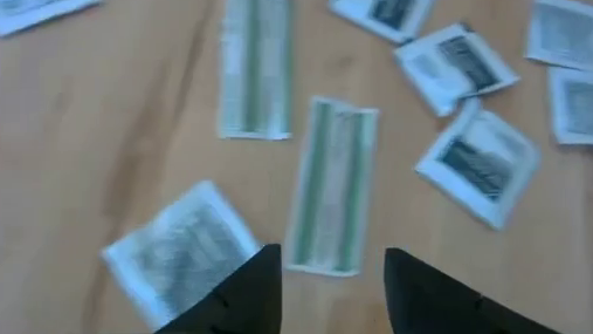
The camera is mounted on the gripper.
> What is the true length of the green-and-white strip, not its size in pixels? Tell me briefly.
Taking its longest dimension, the green-and-white strip measures about 0.089 m.
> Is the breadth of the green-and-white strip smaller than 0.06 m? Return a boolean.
true
